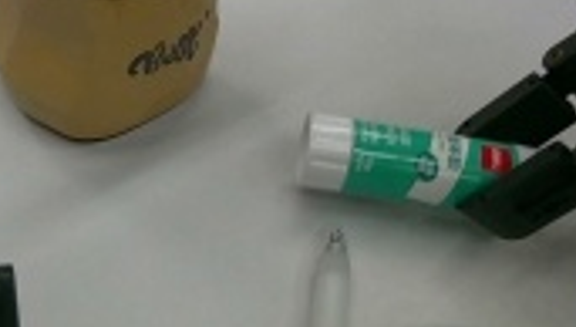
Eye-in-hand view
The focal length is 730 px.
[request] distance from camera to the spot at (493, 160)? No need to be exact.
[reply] 25 cm
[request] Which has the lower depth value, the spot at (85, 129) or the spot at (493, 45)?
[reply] the spot at (85, 129)
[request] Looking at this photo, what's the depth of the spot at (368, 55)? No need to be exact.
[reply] 34 cm
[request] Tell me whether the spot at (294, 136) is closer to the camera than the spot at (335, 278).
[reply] nope
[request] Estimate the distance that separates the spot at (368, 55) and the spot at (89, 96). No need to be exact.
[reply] 14 cm
